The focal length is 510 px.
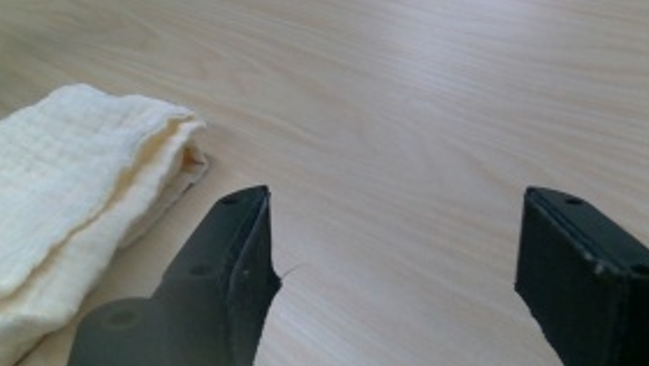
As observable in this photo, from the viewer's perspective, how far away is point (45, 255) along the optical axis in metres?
0.221

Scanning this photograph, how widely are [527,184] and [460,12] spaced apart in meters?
0.160

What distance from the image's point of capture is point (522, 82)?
0.895 feet

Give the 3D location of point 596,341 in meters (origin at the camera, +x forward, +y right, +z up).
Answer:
(0.071, 0.040, -0.023)

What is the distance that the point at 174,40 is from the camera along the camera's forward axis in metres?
0.383

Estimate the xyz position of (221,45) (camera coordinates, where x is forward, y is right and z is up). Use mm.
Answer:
(366, -73, 99)

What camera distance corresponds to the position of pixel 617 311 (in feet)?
0.218

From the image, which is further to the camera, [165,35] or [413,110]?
[165,35]

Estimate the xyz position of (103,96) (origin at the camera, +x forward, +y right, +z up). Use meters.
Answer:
(0.294, -0.126, 0.049)

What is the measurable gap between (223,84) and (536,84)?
0.622 ft

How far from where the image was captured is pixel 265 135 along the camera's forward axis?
0.930 ft

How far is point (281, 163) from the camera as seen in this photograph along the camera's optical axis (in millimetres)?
265

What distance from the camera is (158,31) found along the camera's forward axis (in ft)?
1.315

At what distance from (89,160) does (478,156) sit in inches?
7.70

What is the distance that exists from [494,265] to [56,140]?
233 mm

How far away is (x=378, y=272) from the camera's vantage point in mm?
207

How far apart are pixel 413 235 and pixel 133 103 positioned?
0.170 metres

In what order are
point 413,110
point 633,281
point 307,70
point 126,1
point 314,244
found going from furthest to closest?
point 126,1 → point 307,70 → point 413,110 → point 314,244 → point 633,281

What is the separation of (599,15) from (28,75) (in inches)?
15.85

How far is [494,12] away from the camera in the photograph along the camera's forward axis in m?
0.327

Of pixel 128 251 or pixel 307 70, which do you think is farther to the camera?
pixel 307 70

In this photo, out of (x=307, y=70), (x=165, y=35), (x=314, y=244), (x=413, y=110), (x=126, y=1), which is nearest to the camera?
(x=314, y=244)

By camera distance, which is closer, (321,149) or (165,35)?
(321,149)
